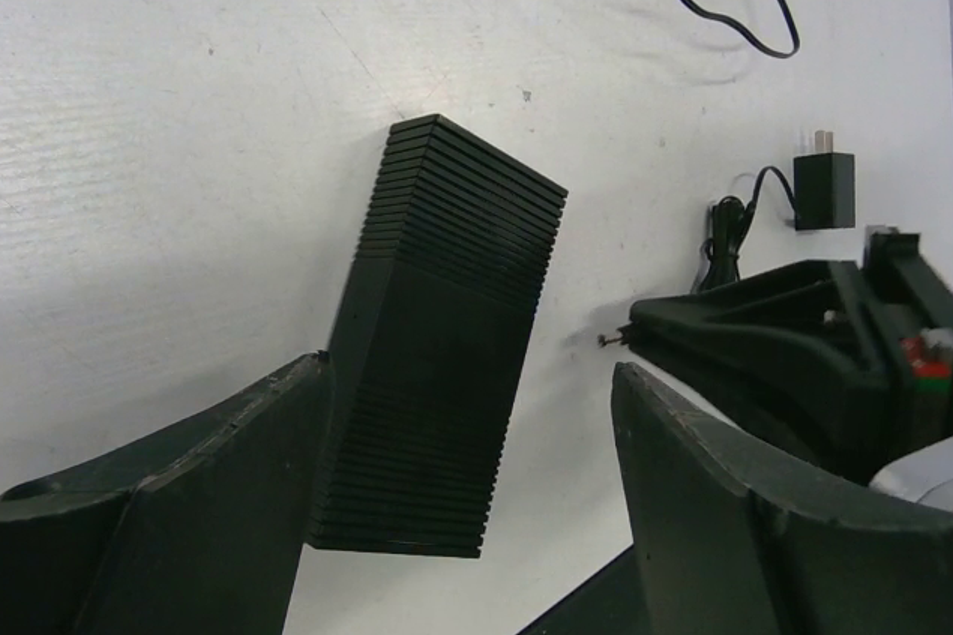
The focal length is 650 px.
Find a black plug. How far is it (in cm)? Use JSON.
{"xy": [824, 168], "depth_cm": 40.5}
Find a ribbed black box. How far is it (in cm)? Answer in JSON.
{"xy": [431, 335], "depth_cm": 21.2}
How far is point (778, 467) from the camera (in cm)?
8.5
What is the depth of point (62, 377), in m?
0.170
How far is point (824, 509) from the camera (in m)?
0.066
